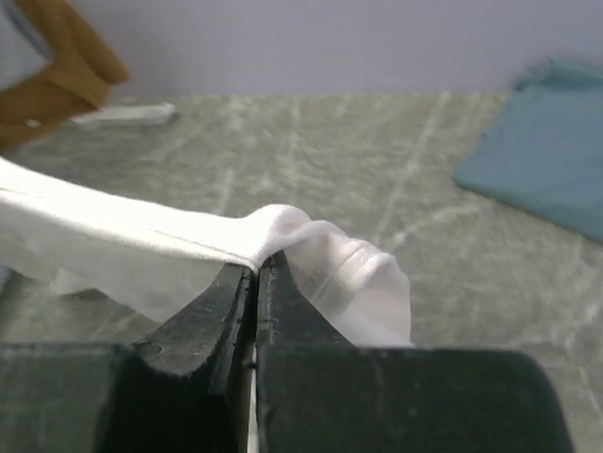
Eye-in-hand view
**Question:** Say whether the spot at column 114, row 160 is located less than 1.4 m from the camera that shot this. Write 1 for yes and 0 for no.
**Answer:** 1

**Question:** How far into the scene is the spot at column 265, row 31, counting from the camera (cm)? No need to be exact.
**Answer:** 76 cm

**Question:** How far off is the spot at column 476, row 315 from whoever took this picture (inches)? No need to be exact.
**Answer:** 23 in

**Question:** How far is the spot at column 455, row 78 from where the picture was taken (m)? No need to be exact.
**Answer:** 0.75 m

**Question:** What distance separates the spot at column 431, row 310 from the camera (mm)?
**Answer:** 588 mm

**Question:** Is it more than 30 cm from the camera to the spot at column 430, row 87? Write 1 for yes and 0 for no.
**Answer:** 1

